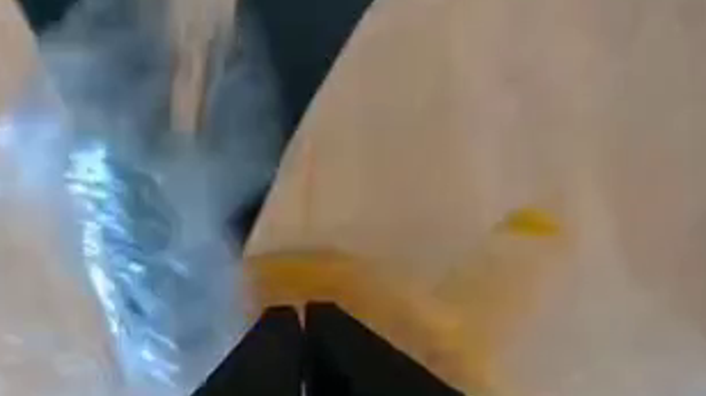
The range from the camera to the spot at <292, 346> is 8.7 cm.
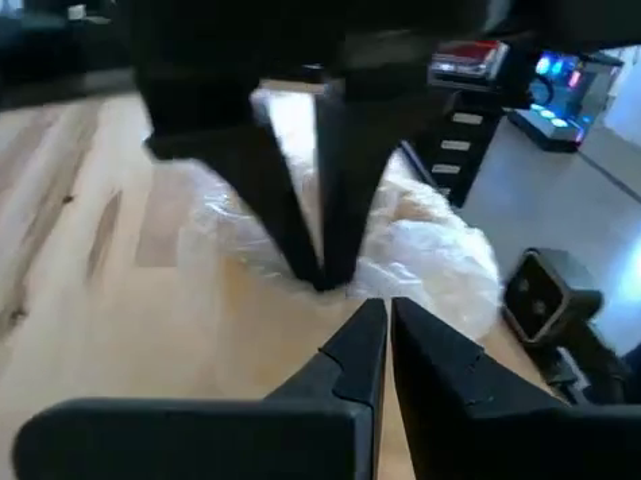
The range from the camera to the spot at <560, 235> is 156.1 cm.
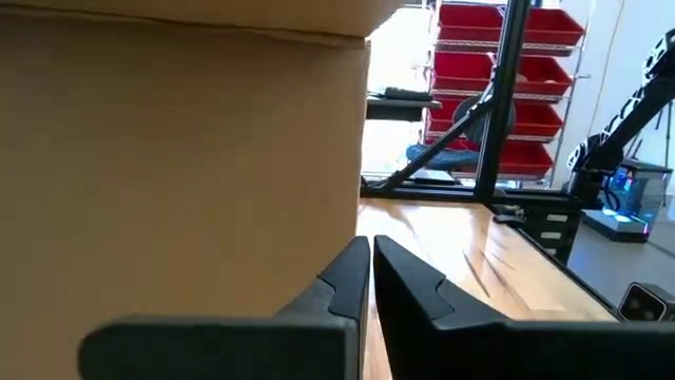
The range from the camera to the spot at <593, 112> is 267.3 cm.
